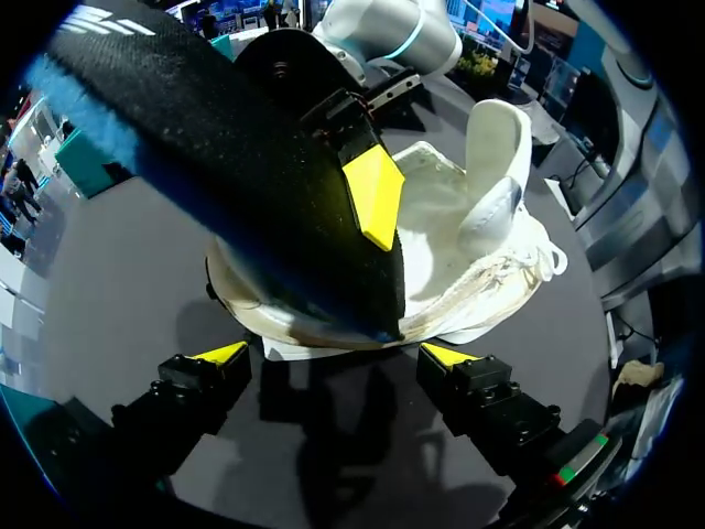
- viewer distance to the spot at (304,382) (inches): 6
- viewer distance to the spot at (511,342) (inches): 7
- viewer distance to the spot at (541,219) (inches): 10
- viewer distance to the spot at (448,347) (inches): 7
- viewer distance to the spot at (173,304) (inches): 7
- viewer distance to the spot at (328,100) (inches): 5
